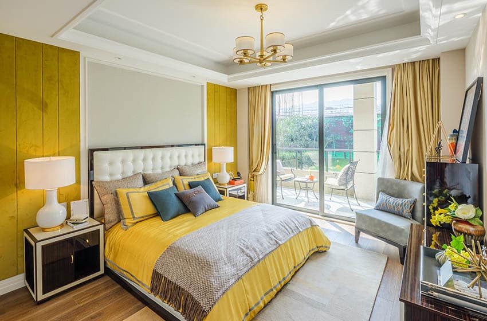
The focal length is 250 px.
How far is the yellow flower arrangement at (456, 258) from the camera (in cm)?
138.6
